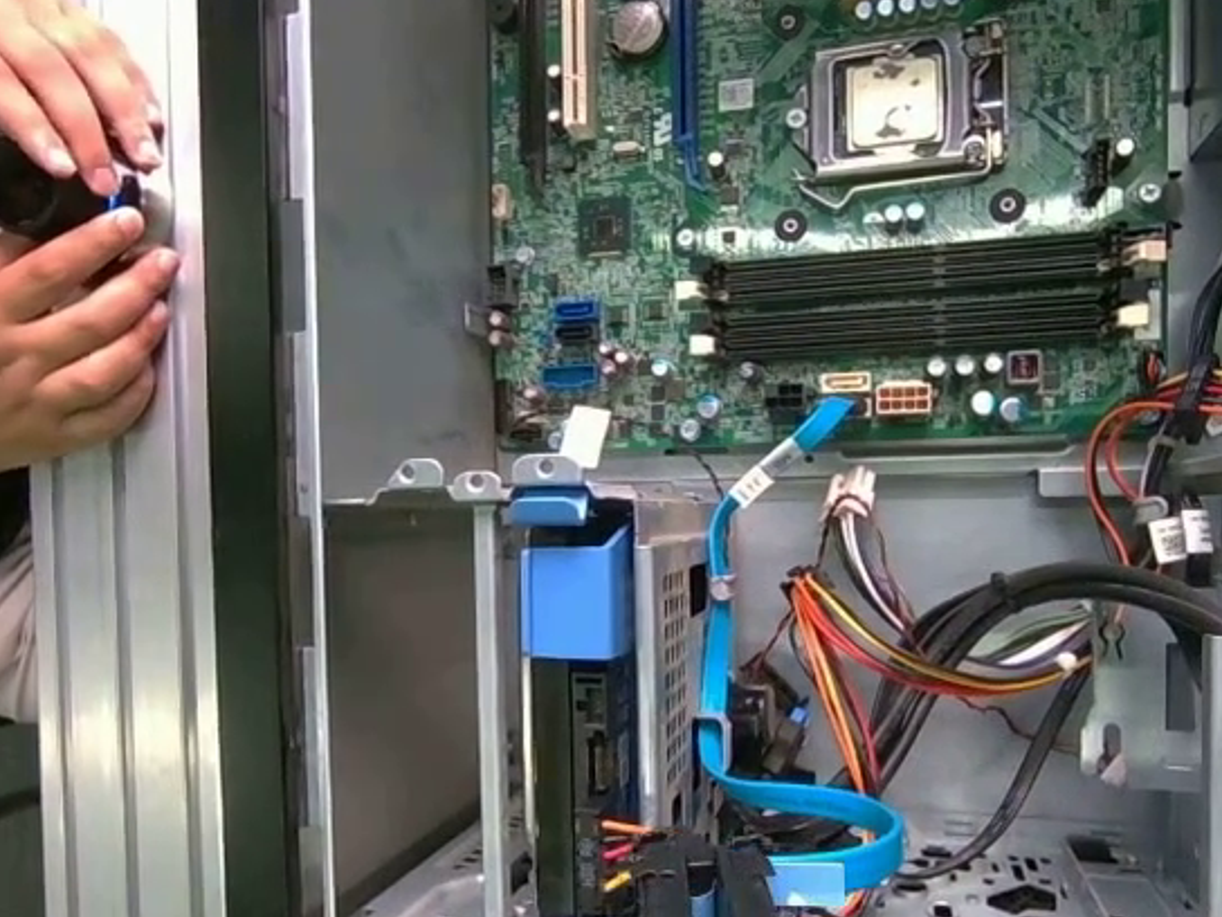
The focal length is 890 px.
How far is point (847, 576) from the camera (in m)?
0.34
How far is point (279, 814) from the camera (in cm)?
21.5
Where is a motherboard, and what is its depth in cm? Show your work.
Pixel: (771, 201)
Opposite edges: (493, 220), (1166, 220)
Size in pixels = 1166 - 493 = 673 px
Actual size ~ 24.7 cm
Depth = focal length * actual size / size in pixels = 890 * 24.7 / 673 = 32.7 cm
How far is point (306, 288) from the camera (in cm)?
21.6
